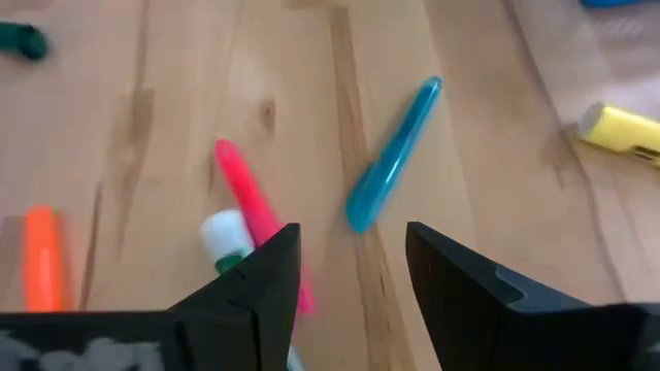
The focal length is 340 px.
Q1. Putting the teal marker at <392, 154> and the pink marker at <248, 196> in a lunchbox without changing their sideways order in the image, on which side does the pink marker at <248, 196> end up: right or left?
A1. left

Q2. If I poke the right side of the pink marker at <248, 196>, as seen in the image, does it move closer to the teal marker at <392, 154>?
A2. no

